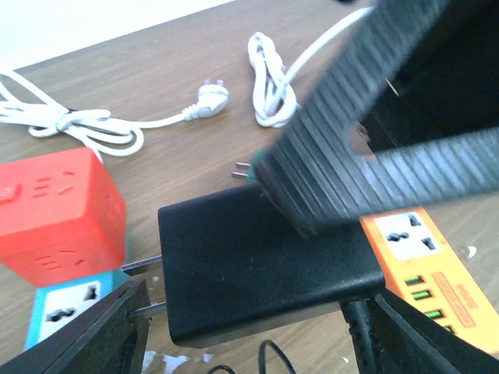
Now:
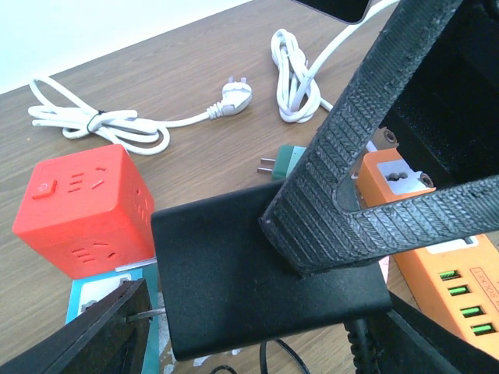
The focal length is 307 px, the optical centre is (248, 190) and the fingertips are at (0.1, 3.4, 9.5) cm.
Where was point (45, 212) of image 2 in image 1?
[7, 218]
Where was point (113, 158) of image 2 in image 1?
[82, 162]
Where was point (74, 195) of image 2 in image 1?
[39, 200]
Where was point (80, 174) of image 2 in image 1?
[46, 178]
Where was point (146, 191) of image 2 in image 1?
[118, 195]
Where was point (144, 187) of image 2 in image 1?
[115, 191]
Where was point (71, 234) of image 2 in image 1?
[35, 242]
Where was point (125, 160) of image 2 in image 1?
[96, 165]
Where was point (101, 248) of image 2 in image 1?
[68, 256]
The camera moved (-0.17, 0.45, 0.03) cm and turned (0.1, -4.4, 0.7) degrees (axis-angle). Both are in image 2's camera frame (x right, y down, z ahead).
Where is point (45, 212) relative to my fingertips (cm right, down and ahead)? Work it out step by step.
Same point in image 1: (7, 218)
Lens distortion: small
Corrected for the turn = (7, 218) rotated by (-0.1, 4.4, -0.7) degrees = (43, 220)
Shift in y = 220 - 212 = 8 px, too small to triangulate
Depth by eye ≈ 16.9 cm
Right of the camera = (x - centre x) · depth / focal length = (45 - 248) · 16.9 / 307 = -11.2 cm
Down from the camera = (y - centre y) · depth / focal length = (212 - 190) · 16.9 / 307 = 1.2 cm
From the fingertips = (right, down, depth) - fingertips = (-11.2, 1.2, 16.9) - (0.1, 3.4, 9.5) = (-11.3, -2.2, 7.4) cm
Between the fingers? no
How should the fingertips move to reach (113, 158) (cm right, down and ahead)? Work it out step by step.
Same point in image 1: (82, 162)
Lens distortion: small
Corrected for the turn = (82, 162) rotated by (-0.1, 4.4, -0.7) degrees = (111, 165)
Shift in y = 165 - 158 = 7 px, too small to triangulate
Depth by eye ≈ 19.2 cm
Right of the camera = (x - centre x) · depth / focal length = (113 - 248) · 19.2 / 307 = -8.4 cm
Down from the camera = (y - centre y) · depth / focal length = (158 - 190) · 19.2 / 307 = -2.0 cm
From the fingertips = (right, down, depth) - fingertips = (-8.4, -2.0, 19.2) - (0.1, 3.4, 9.5) = (-8.5, -5.4, 9.7) cm
Between the fingers? no
